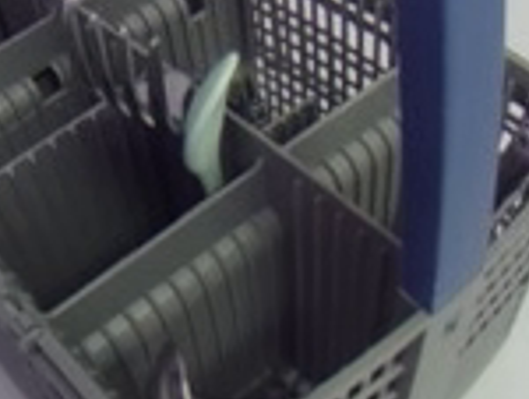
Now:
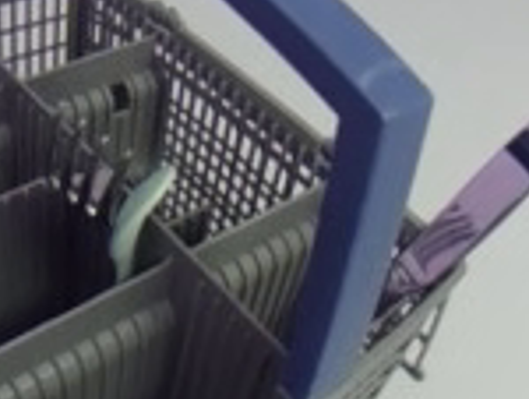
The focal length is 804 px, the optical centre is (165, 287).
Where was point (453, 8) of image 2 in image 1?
out of view
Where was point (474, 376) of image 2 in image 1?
out of view
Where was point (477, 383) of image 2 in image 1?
out of view
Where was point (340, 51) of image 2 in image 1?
out of view
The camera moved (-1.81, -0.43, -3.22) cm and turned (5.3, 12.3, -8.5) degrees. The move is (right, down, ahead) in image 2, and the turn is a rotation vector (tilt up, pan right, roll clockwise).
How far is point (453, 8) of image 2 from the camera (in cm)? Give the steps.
In image 1: out of view, so can't triangulate
Estimated depth ≈ 59.9 cm
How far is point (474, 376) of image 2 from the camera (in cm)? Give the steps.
In image 1: out of view, so can't triangulate
Estimated depth ≈ 36.3 cm
